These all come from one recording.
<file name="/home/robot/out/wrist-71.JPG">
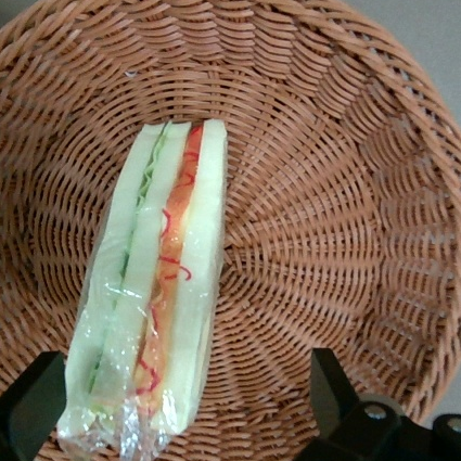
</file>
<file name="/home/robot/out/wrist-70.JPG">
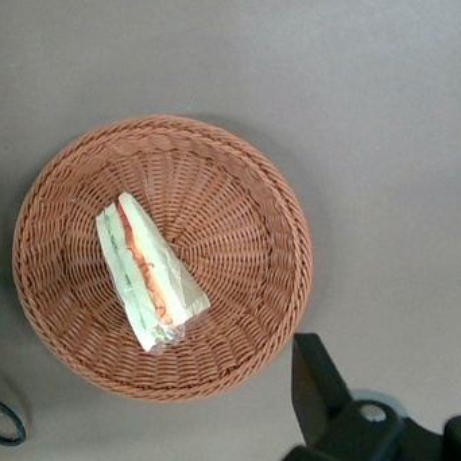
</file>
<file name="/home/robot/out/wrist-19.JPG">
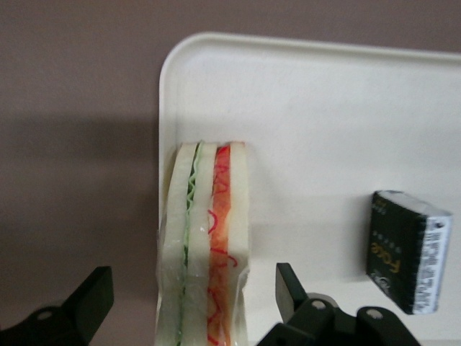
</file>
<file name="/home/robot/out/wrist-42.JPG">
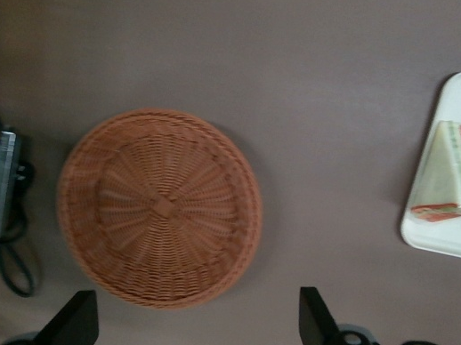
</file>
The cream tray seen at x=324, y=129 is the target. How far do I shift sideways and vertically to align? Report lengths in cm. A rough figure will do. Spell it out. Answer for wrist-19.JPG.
Eight centimetres to the right / eight centimetres up.
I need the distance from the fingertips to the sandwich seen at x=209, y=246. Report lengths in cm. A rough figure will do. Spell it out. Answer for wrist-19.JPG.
Three centimetres.
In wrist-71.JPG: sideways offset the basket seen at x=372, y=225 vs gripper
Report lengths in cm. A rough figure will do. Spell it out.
Nine centimetres to the right.
